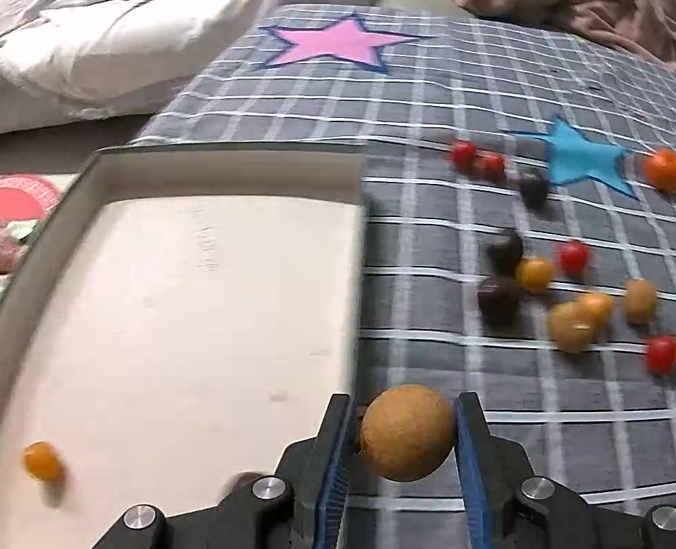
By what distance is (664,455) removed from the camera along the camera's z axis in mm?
159

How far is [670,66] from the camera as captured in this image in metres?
0.693

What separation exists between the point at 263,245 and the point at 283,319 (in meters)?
0.056

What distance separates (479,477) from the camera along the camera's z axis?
77 millimetres

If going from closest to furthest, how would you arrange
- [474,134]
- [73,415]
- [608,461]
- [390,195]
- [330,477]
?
[330,477] → [608,461] → [73,415] → [390,195] → [474,134]

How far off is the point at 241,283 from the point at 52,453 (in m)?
0.138

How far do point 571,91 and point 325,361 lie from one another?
41.6 centimetres

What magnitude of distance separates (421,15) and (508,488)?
66.5cm

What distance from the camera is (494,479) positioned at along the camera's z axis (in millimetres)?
76

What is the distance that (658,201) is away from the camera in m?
0.285

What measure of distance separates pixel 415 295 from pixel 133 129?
1443 mm

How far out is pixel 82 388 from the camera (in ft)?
0.647

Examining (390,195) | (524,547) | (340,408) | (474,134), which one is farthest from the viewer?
(474,134)

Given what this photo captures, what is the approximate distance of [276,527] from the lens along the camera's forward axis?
7.2 cm

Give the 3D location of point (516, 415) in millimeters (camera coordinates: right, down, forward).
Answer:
(83, 67, 184)

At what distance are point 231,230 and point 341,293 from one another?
86mm

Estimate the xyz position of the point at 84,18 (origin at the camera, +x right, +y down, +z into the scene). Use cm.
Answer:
(-90.1, -86.3, 110.2)

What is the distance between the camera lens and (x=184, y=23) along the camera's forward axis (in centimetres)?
95.5

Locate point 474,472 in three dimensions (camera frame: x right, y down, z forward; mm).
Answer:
(27, 41, 80)

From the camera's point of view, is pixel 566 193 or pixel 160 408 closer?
pixel 160 408

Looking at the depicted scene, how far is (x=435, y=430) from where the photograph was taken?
10.1cm

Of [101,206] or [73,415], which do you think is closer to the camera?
[73,415]

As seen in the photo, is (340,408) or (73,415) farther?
(73,415)
